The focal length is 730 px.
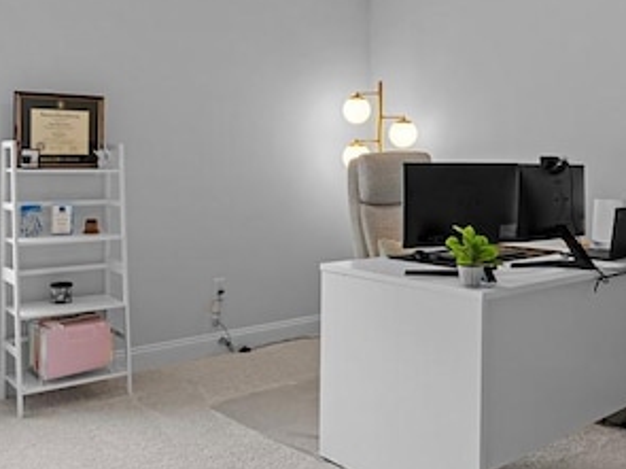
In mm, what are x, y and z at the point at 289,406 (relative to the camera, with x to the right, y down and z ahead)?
(-113, 805, 3494)

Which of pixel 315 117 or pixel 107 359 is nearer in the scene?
pixel 107 359

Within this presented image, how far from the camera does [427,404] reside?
245 cm

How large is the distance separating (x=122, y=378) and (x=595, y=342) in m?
2.37

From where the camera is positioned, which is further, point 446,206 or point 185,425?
point 185,425

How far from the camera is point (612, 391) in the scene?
2.96m

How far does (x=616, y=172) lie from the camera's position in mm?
3733

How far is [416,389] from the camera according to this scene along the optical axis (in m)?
2.48

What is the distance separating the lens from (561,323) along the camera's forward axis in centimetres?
264

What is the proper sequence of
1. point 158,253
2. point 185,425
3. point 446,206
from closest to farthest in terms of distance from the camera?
point 446,206
point 185,425
point 158,253

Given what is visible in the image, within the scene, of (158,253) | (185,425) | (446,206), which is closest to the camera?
(446,206)

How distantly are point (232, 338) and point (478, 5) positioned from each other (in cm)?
251

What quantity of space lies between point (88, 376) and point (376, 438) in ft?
5.34

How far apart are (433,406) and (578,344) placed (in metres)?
0.67

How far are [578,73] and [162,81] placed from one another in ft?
7.43

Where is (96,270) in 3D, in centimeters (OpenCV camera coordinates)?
(-116, 19, 388)

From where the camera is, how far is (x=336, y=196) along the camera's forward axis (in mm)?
5018

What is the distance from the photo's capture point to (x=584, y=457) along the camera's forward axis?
9.64 ft

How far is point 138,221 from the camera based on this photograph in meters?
4.01

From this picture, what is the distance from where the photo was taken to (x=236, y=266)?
176 inches

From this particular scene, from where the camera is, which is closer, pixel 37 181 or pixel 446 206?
pixel 446 206

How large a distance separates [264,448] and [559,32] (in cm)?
265

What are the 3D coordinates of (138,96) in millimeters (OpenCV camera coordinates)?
(-961, -764, 3943)
